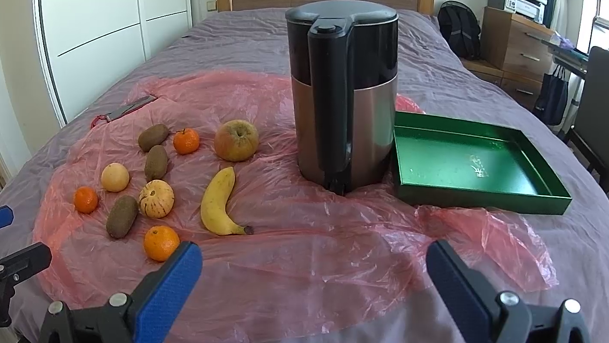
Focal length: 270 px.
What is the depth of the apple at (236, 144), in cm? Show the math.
Physical span ≈ 6.9 cm
Edges: (236, 119), (236, 162)
Apparent span = 162 − 119 = 43 px
Distance = focal length × physical span ÷ apparent span = 270 × 6.9 ÷ 43 = 43.3 cm
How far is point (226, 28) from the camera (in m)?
1.321
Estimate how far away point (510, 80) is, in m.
1.395
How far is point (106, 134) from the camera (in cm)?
45.8
